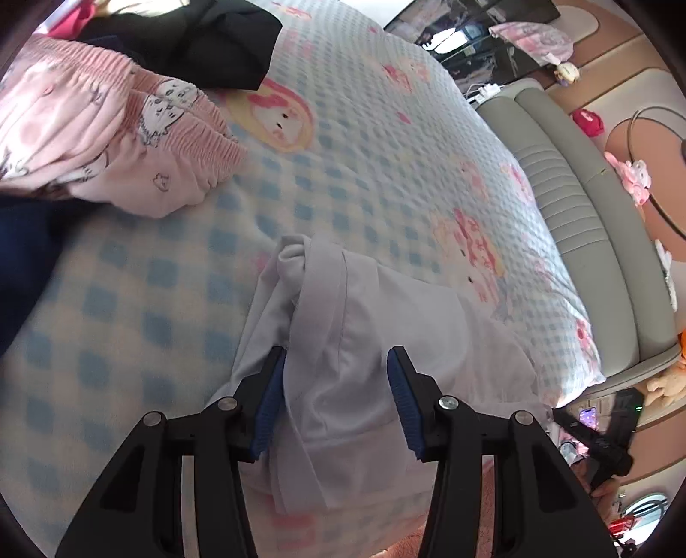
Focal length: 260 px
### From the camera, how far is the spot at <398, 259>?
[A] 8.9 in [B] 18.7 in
A

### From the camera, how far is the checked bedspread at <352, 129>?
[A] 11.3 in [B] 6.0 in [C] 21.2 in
A

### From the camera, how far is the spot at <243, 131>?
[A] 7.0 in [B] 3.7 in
A

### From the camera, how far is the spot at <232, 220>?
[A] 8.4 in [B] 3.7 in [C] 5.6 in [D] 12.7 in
C

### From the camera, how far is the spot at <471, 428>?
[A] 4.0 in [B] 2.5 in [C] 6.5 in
B

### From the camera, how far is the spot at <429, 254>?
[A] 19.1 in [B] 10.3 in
B

